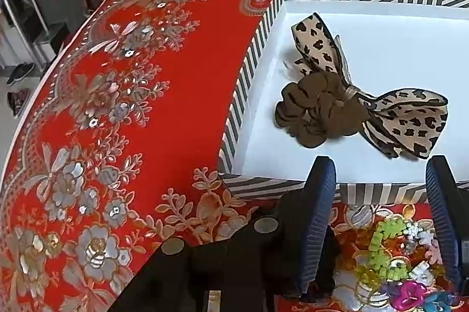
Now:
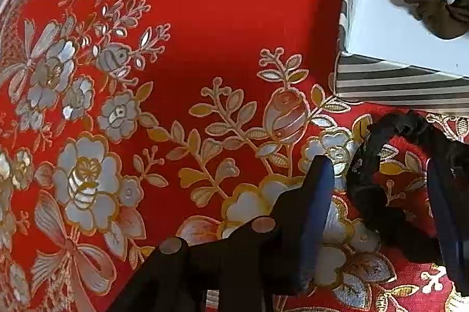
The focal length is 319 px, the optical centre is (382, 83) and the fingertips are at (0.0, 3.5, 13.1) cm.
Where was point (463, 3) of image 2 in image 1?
[312, 122]
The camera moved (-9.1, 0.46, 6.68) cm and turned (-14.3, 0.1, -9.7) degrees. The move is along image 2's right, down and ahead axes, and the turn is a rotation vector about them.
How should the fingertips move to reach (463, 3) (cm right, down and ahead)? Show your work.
Same point in image 1: (312, 122)
Lens distortion: small
Without the rotation = (312, 122) rotated by (14.3, -0.1, 9.7) degrees = (312, 30)
Parallax in x = 312 - 463 = -151 px
Pixels from centre = 312 - 382 = -70 px
Depth = (focal length · move right - pixels from centre · move ahead) / parallax = (319 · (-9.1) - (-70) · 6.68) / (-151) = (-2902.9 - (-467.6)) / (-151) = -2435.3 / (-151) = 16.1 cm
Right of the camera ≈ 4.3 cm
Down from the camera ≈ -4.2 cm
From the fingertips = (right, down, depth) - fingertips = (4.3, -4.2, 16.1) - (0.0, 3.5, 13.1) = (4.3, -7.7, 3.0) cm
Would closing now pinch that exact spot? no
